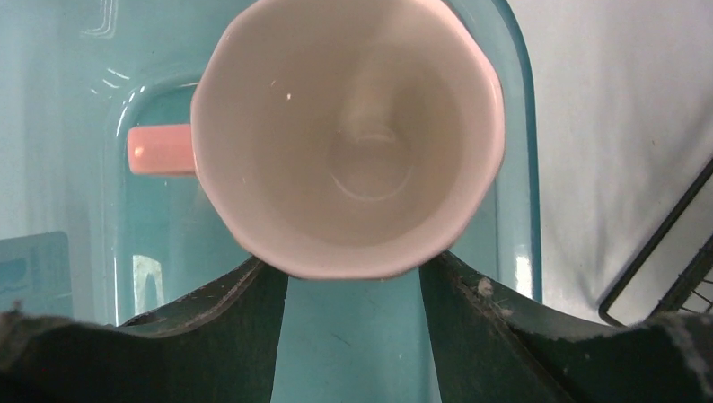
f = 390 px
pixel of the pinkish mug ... (347,130)
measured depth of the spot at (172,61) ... 229 mm.
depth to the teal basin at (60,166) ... 242 mm.
